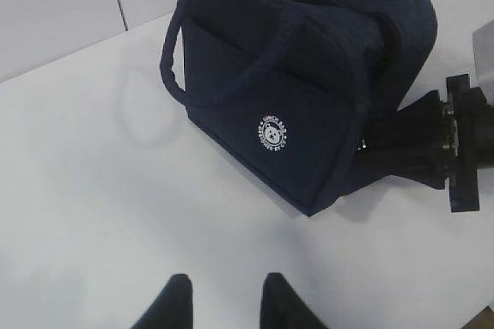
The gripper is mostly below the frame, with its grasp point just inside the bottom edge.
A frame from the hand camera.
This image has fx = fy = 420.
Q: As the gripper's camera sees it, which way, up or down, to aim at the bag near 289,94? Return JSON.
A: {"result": "up"}
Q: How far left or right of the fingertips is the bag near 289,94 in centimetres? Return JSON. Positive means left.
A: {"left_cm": -5.1}
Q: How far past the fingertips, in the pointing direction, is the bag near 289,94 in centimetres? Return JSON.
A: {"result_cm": 24.1}
